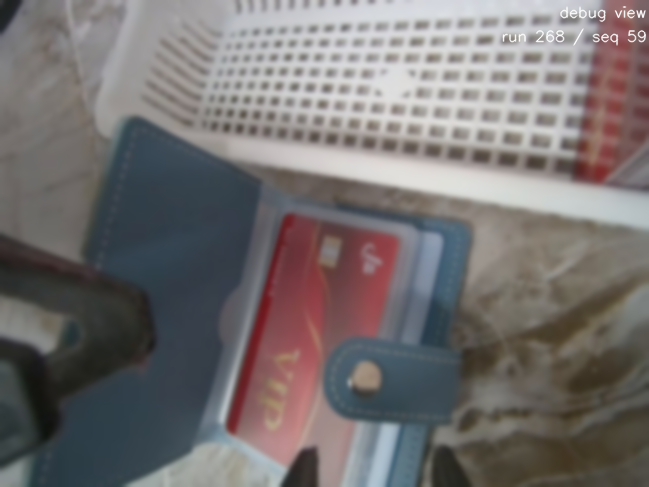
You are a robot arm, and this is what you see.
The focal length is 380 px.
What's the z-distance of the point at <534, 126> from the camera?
12.6cm
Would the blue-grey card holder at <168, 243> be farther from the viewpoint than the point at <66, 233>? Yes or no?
No
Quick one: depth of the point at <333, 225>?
15.1cm
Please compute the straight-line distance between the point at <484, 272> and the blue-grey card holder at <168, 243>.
10.7cm
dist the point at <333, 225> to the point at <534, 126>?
8.1cm
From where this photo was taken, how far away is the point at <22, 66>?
35.9cm
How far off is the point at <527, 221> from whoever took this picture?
12.4cm
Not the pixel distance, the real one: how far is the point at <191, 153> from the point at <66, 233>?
18.6cm
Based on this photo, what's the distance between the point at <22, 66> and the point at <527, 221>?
41.8cm
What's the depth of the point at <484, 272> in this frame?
12.8cm
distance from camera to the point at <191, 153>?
13.0cm
